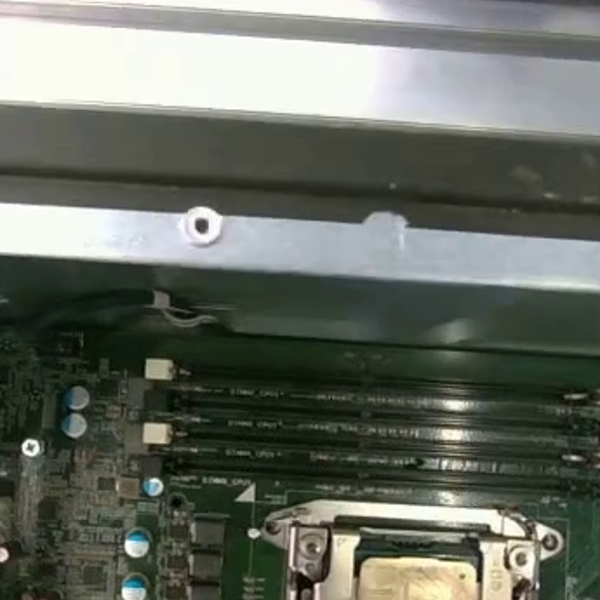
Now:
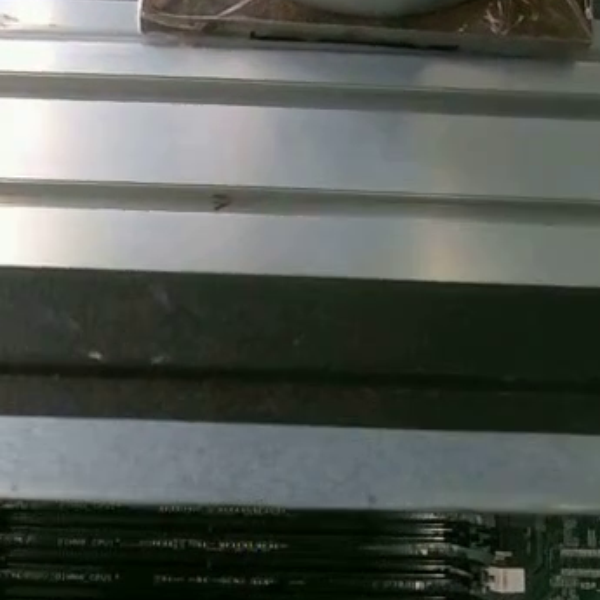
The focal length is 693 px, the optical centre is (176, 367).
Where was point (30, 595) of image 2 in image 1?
[206, 466]
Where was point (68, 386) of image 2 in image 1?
[524, 216]
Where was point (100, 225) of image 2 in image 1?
hidden
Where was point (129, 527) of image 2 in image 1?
[291, 412]
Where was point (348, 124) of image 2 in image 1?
[478, 66]
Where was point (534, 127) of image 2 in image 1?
out of view
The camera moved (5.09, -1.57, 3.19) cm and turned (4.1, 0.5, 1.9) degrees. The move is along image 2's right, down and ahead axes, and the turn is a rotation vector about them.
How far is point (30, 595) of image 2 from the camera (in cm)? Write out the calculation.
In image 1: (206, 466)
Lens distortion: small
With the camera's turn undone = (206, 466) rotated by (-4.1, -0.5, -1.9) degrees = (204, 516)
Shift in x = 204 - 30 = 174 px
Pixels from centre = 204 - 176 = 28 px
Depth = (focal length * move right - pixels from centre * move ahead) / shift = (693 * 5.09 - 28 * 3.19) / 174 = (3527.37 - 89.32) / 174 = 3438.05 / 174 = 19.8 cm
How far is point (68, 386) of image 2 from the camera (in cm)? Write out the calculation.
In image 1: (524, 216)
Lens distortion: small
With the camera's turn undone = (524, 216) rotated by (-4.1, -0.5, -1.9) degrees = (508, 257)
Shift in x = 508 - 68 = 440 px
Pixels from centre = 508 - 176 = 332 px
Depth = (focal length * move right - pixels from centre * move ahead) / shift = (693 * 5.09 - 332 * 3.19) / 440 = (3527.37 - 1059.08) / 440 = 2468.29 / 440 = 5.6 cm
